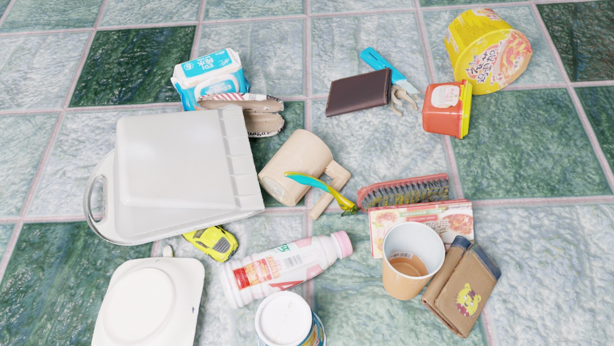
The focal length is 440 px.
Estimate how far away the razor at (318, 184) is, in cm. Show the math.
Edges: (294, 172), (355, 214)
True size across the line of sight ≈ 11.6 cm
Size in the image = sqrt((355 - 294)^2 + (214 - 172)^2) = 74 px
Depth = focal length * true size / size in the image = 440 * 11.6 / 74 = 69.0 cm
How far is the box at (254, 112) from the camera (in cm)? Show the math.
Edges: (194, 107), (284, 107)
True size across the line of sight ≈ 16.6 cm
Size in the image = 284 - 194 = 90 px
Depth = focal length * true size / size in the image = 440 * 16.6 / 90 = 81.2 cm
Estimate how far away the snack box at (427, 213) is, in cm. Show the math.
Edges: (369, 233), (473, 223)
True size across the line of sight ≈ 15.8 cm
Size in the image = sqrt((473 - 369)^2 + (233 - 223)^2) = 104 px
Depth = focal length * true size / size in the image = 440 * 15.8 / 104 = 66.8 cm
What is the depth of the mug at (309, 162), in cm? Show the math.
Edges: (326, 145), (278, 201)
True size across the line of sight ≈ 12.4 cm
Size in the image = sqrt((326 - 278)^2 + (201 - 145)^2) = 74 px
Depth = focal length * true size / size in the image = 440 * 12.4 / 74 = 73.7 cm
